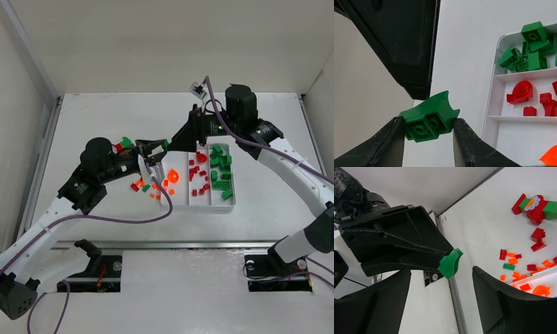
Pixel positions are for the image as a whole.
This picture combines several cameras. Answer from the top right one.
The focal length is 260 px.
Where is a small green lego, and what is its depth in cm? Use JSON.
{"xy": [430, 114], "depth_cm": 13.9}
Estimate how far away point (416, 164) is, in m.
0.653
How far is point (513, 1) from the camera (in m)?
0.588
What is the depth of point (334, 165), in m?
0.081
